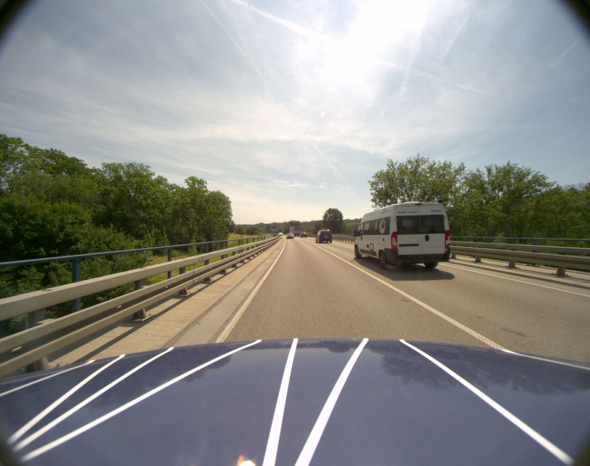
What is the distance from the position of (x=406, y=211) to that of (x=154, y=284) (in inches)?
260

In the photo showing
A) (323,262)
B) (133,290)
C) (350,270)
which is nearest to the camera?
(133,290)

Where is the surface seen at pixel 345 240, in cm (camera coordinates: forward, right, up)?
(2981, 714, -80)

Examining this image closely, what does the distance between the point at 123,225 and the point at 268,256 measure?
52622 millimetres

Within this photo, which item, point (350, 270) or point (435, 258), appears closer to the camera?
point (435, 258)

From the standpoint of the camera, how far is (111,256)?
67.0 feet

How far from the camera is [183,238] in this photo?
190 feet

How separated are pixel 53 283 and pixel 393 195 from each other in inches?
1978

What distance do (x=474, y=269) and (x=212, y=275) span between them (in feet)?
23.9

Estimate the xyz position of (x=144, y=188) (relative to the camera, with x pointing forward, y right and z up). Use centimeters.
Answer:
(4901, -3588, 1113)

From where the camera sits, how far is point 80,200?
3691cm

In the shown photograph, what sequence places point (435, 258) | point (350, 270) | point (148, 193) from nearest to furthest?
point (435, 258) < point (350, 270) < point (148, 193)

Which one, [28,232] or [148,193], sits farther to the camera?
[148,193]

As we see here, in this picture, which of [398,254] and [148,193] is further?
[148,193]

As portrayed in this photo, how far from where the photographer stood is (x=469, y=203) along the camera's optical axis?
5.73m

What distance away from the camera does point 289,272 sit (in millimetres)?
8702

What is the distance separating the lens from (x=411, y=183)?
37057 millimetres

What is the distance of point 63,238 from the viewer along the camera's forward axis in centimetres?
1930

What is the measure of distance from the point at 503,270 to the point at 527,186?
190 feet

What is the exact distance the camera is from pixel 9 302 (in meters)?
15.6

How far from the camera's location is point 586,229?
184 ft

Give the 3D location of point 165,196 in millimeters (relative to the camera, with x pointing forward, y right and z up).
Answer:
(50307, -31820, 9402)

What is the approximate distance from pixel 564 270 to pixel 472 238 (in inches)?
100
